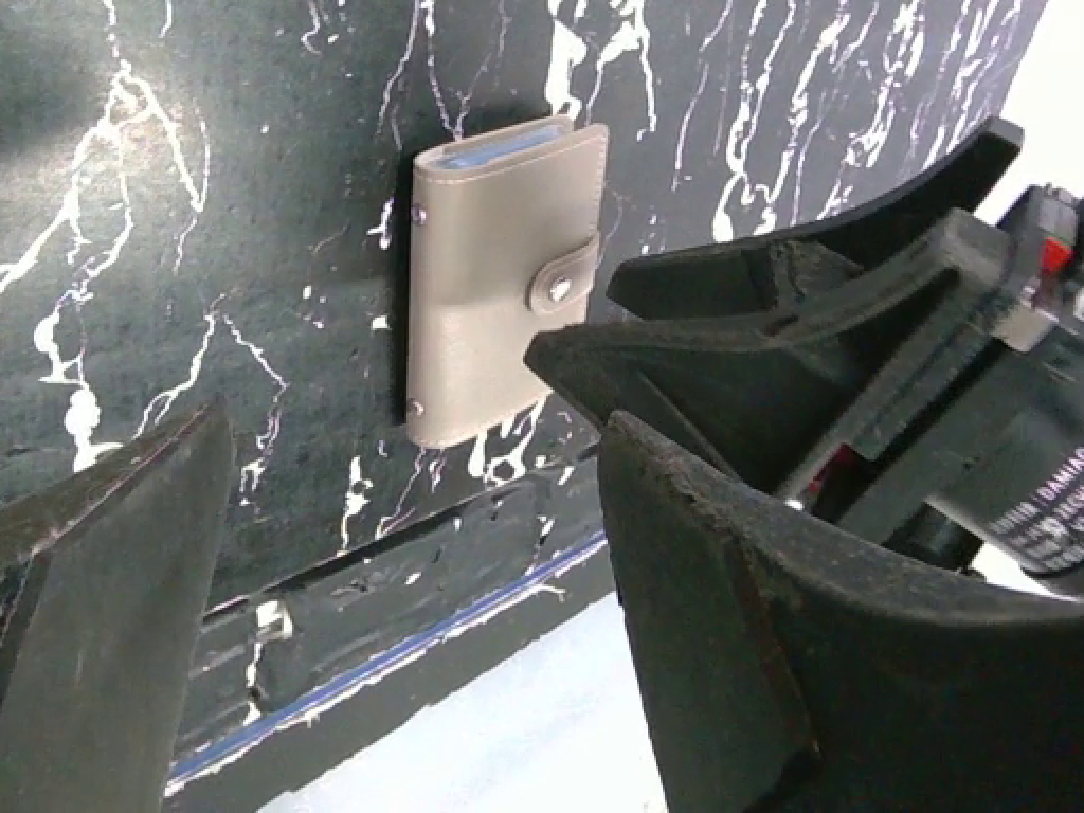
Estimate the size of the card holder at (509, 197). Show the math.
Real size ~ 10.6 cm
Opposite edges: (489, 426), (513, 127)
Size in pixels = sqrt((513 - 489)**2 + (426 - 127)**2) = 300 px
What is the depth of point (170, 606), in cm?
11.2
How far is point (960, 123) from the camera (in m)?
0.571
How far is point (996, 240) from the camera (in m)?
0.163
